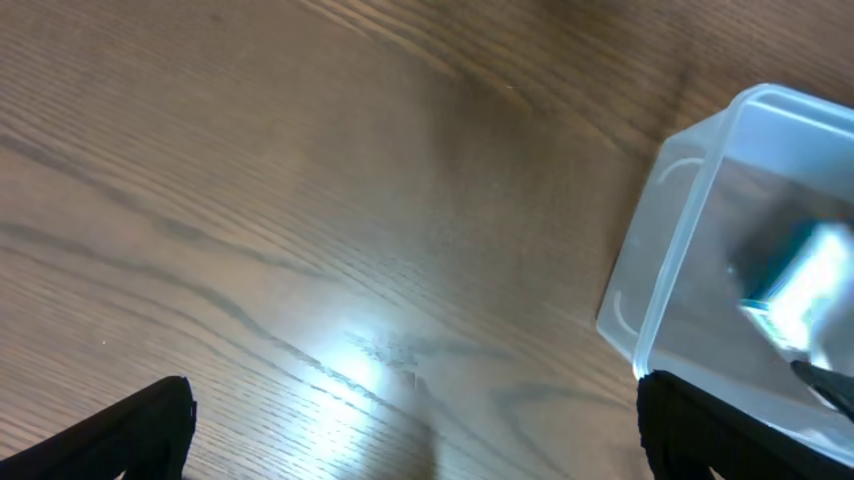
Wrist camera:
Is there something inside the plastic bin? Yes, there is a shiny item with some teal on it inside the bin.
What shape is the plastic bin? It looks like an open-topped rectangular box with rounded corners.
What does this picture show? A brown wood-grain surface with a translucent plastic bin on the right holding a shiny item, and dark gripper fingers at the lower edges.
Is 10 centimetres more than the distance from the fingertips to the container at pixel 681,247? No.
